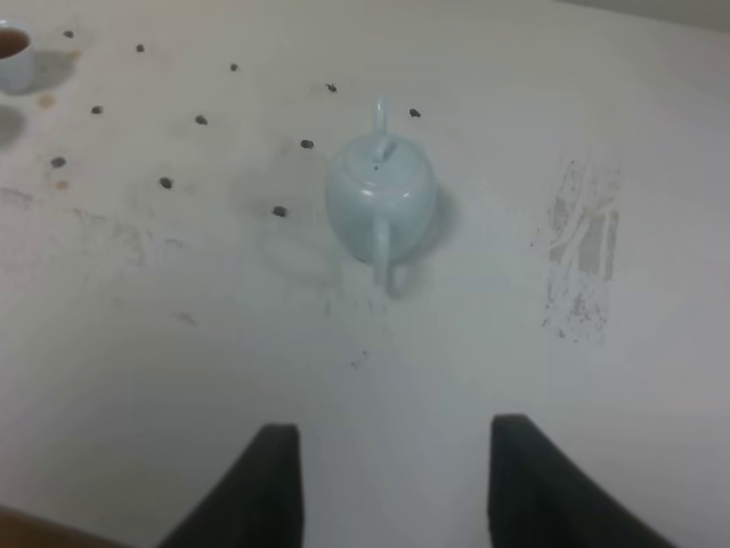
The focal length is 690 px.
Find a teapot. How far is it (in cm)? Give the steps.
Pixel: (381, 191)
Edges: (343, 243), (418, 145)
Size in pixels = √((418 − 343)² + (243 − 145)²) = 123 px
Real size ≈ 7.6 cm
Distance from the camera = focal length × real size ÷ size in pixels = 690 × 7.6 ÷ 123 = 42.6 cm
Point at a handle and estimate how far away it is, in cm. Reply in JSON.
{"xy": [381, 227], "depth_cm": 40.0}
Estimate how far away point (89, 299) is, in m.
0.43
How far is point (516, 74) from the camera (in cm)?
59.2
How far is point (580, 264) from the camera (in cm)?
46.2
